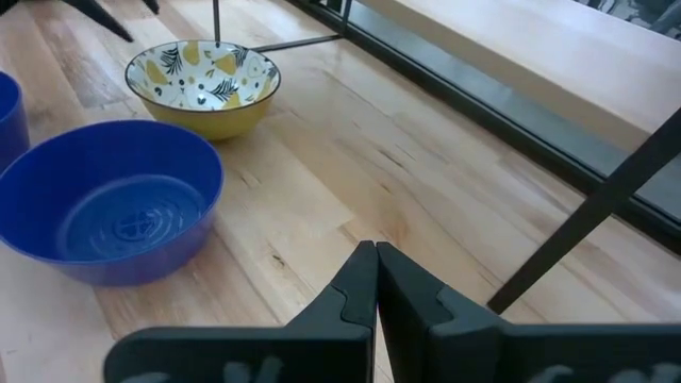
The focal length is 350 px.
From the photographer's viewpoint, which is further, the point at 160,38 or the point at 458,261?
the point at 160,38

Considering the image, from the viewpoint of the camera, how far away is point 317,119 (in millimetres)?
364

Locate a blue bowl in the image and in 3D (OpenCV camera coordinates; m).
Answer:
[112,202], at (-0.164, 0.006, 0.244)

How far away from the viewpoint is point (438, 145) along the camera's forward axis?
36.6cm

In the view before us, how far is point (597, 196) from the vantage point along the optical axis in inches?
6.40

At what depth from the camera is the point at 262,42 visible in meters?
0.474

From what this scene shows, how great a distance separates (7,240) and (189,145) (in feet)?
0.369

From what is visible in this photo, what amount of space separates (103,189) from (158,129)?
5.9cm

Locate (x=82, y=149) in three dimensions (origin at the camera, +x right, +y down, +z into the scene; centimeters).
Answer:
(-17.5, -3.0, 23.1)

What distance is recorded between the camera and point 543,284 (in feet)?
0.847

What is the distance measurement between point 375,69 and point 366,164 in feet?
0.665

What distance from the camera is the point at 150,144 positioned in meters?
0.251

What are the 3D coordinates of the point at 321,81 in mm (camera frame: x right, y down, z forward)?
(-24, -137, 422)

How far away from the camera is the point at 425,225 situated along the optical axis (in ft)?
0.926

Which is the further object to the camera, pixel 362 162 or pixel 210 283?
pixel 362 162

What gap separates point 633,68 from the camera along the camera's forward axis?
0.604 feet

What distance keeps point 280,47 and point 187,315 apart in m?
0.378

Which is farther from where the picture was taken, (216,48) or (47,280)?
(216,48)

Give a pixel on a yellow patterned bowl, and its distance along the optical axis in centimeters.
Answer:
(203, 85), 33.3 centimeters
